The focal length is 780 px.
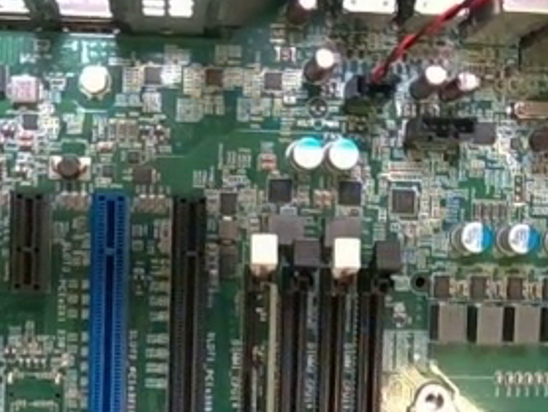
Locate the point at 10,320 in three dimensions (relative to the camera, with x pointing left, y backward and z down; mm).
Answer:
(70, -199, 30)

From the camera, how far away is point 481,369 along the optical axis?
21.5 centimetres

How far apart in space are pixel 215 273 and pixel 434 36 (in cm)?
8.7

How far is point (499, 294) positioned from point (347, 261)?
0.052 meters

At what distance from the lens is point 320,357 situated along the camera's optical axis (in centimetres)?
20.8

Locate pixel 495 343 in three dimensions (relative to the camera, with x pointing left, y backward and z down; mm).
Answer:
(-59, -210, 37)

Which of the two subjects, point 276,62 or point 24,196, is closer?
point 24,196

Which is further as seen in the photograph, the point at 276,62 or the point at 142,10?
the point at 276,62

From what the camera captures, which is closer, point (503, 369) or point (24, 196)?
point (24, 196)

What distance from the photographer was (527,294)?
21.8 cm

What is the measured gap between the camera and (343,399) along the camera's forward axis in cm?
20.8

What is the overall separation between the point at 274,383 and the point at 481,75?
101mm

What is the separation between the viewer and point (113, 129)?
206mm

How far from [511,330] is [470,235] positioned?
0.029 metres

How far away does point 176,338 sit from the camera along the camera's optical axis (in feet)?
0.662

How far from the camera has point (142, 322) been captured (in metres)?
0.203

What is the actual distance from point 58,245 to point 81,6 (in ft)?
0.201

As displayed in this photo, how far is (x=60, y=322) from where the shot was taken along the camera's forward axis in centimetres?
20.1

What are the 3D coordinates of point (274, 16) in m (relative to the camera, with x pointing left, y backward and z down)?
(0.000, -0.215, -0.050)

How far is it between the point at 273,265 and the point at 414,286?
4.5cm

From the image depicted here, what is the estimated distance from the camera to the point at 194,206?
0.198m
